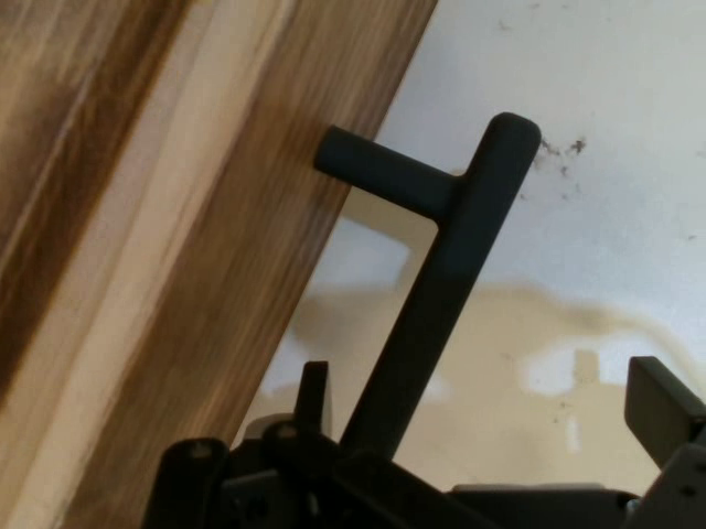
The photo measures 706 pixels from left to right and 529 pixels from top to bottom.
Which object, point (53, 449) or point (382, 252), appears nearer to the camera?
point (53, 449)

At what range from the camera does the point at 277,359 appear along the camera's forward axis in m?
0.257

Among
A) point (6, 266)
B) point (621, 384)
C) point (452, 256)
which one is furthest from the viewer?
point (621, 384)

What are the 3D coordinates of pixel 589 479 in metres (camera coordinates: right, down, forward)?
(0.080, 0.074, 0.229)

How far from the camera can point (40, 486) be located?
145mm

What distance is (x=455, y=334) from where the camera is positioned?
24.4 cm

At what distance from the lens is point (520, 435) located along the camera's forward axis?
0.235 m

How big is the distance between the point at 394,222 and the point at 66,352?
13.8 centimetres

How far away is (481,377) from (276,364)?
0.254 feet

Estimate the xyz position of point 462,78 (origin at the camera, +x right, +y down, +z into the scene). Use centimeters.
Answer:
(4.1, -7.0, 25.3)

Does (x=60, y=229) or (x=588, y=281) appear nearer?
(x=60, y=229)

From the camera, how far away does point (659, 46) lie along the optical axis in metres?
0.239

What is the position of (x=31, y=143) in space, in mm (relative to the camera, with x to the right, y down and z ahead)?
(-63, -23, 131)

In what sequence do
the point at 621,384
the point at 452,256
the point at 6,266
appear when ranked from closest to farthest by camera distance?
1. the point at 6,266
2. the point at 452,256
3. the point at 621,384

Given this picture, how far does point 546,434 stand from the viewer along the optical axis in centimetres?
23.3

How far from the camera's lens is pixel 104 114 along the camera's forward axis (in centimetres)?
13.4

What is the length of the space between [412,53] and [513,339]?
112mm

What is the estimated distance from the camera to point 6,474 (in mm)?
143

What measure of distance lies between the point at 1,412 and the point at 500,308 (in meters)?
0.162

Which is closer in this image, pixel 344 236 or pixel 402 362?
pixel 402 362

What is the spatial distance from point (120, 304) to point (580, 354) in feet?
0.522

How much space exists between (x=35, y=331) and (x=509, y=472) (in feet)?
0.537

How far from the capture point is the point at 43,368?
0.467 ft
